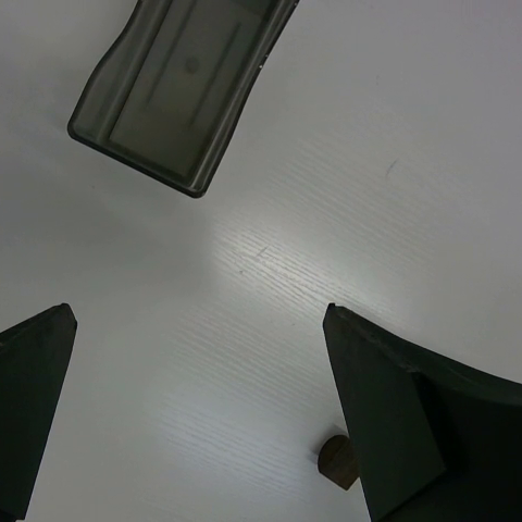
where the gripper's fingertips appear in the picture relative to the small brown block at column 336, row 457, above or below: Above.
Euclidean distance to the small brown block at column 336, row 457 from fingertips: 0.239 m.
